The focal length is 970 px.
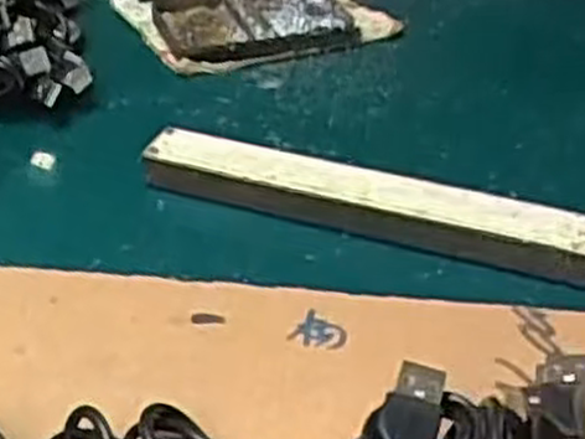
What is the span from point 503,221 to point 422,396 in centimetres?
17.0

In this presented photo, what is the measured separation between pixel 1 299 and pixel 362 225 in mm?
161

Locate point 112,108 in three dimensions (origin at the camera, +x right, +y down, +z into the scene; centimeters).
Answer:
(-9.5, -5.9, 50.8)

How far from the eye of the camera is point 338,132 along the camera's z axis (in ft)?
1.63

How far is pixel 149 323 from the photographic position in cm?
31.4

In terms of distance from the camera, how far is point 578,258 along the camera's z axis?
1.286ft

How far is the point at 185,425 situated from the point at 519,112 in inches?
12.75

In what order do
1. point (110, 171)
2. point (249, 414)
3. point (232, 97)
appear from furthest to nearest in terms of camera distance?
point (232, 97) > point (110, 171) > point (249, 414)

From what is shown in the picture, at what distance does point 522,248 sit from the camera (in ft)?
1.31

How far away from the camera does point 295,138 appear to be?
49.4cm

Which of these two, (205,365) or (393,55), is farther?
(393,55)

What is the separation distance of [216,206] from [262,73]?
136mm

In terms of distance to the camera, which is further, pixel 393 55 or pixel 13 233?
pixel 393 55

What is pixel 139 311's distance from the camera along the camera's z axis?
12.52 inches

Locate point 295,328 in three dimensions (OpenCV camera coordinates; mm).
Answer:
(1, 35, 315)

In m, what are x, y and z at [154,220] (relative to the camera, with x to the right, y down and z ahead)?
(-0.061, 0.000, 0.430)

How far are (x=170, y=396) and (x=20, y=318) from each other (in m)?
0.06

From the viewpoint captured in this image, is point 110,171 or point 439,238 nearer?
point 439,238

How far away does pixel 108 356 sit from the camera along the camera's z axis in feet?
0.98

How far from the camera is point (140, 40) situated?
22.72 inches

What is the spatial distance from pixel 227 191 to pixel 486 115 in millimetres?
166

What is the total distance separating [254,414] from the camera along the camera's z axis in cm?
28.3

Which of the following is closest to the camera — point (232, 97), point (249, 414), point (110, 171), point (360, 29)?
point (249, 414)
